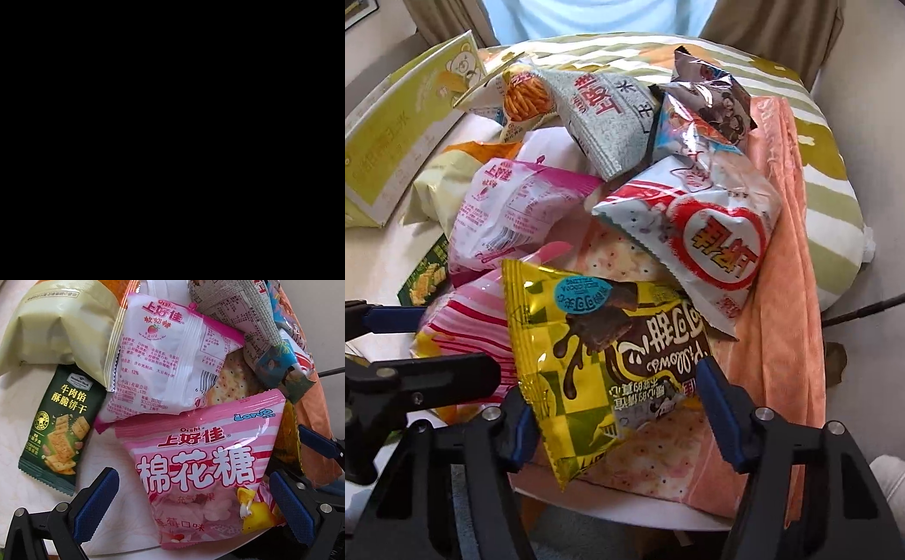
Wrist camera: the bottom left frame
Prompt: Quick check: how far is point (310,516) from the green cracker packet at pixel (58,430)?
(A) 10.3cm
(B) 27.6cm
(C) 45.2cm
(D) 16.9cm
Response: D

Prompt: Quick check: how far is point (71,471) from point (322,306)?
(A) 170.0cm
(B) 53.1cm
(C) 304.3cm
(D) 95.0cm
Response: D

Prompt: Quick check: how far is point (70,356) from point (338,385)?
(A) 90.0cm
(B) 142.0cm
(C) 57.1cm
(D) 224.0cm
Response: A

